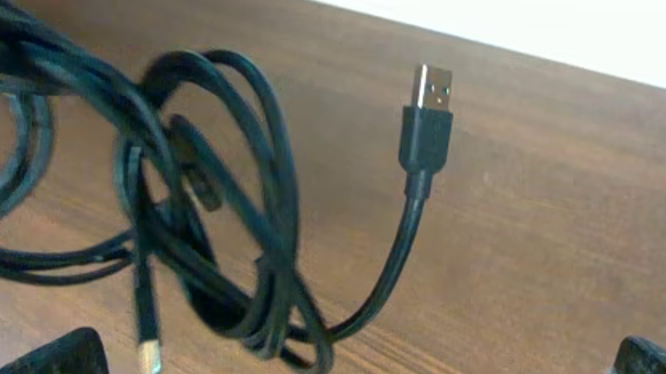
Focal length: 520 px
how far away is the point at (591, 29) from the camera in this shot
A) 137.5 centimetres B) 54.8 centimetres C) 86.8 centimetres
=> B
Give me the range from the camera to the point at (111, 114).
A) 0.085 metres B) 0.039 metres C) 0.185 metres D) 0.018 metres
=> C
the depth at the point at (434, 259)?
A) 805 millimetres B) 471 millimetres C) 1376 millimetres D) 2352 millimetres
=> B
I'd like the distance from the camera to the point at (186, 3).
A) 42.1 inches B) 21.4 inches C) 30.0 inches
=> C
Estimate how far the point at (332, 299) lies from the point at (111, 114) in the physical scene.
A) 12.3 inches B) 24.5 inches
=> A
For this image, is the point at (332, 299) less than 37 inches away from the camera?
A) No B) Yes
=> B
